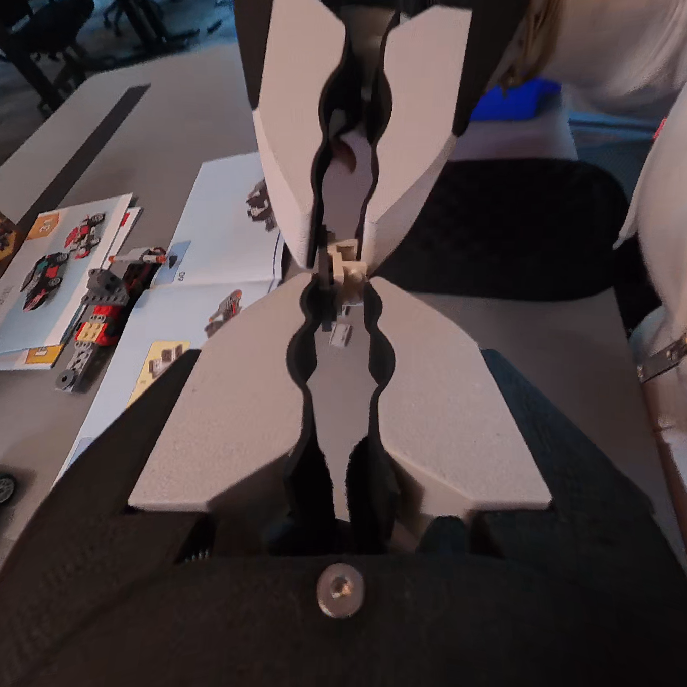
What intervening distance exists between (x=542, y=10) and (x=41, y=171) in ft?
2.083

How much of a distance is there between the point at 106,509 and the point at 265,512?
0.024 m

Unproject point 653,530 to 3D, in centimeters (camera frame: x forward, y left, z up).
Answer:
(6.1, -4.5, -2.7)

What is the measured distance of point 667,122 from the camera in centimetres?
16.1

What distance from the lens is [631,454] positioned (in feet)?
0.664

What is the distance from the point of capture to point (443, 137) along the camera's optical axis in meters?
0.127

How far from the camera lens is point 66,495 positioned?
6.7 centimetres

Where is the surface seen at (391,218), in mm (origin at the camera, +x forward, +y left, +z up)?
(133, -16, 43)

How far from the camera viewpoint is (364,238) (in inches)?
5.30

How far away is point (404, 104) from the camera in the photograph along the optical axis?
0.127 metres

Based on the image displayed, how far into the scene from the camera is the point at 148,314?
33.4 centimetres

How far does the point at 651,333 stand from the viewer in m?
0.228

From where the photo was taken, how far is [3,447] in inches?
11.99

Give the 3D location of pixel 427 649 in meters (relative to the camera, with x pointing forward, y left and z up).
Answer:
(0.048, -0.009, -0.033)

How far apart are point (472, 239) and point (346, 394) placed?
13.5 centimetres
